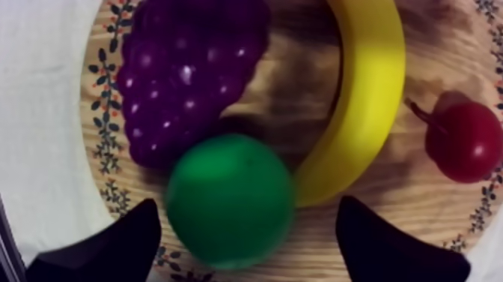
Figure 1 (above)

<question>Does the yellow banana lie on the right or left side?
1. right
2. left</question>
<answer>1</answer>
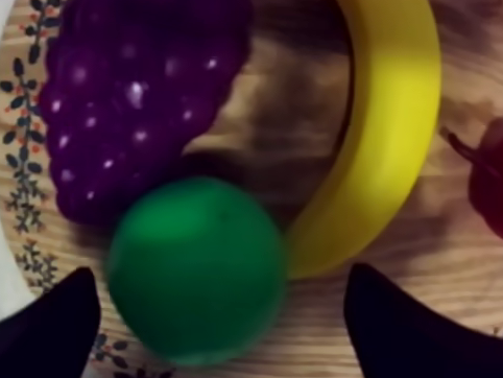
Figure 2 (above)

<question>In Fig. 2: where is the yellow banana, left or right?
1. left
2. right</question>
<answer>2</answer>
